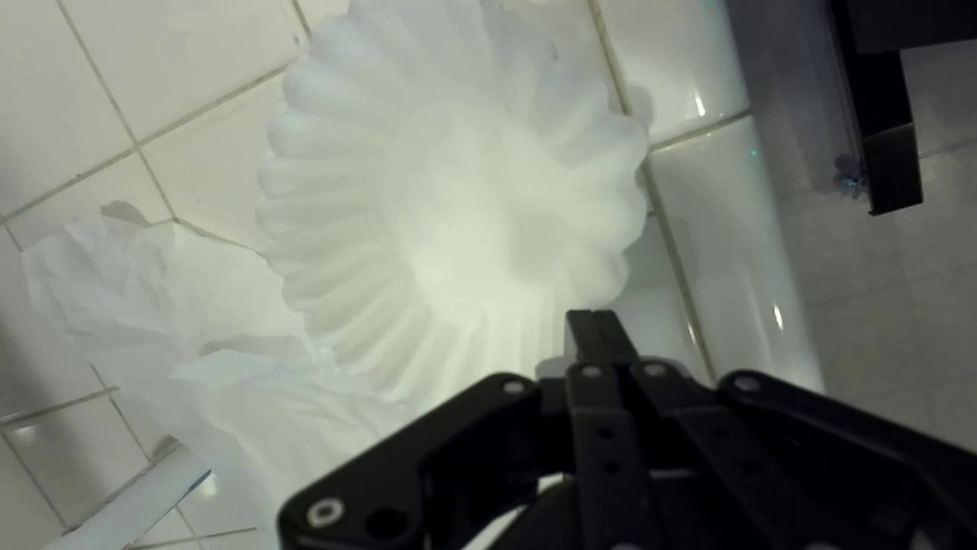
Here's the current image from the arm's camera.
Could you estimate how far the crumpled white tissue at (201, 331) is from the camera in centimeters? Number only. 29.0
